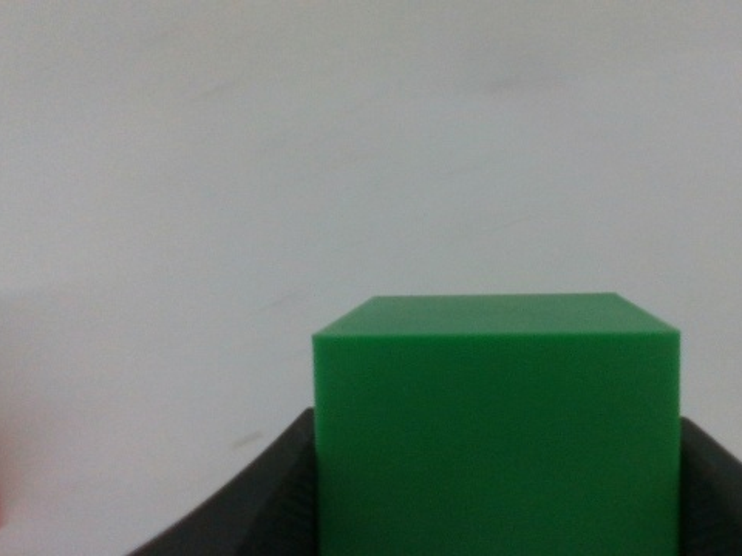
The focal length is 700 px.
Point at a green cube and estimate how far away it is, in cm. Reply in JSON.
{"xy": [496, 402], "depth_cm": 9.7}
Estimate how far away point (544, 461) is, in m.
0.098
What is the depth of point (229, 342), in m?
0.279
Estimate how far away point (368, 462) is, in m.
0.099
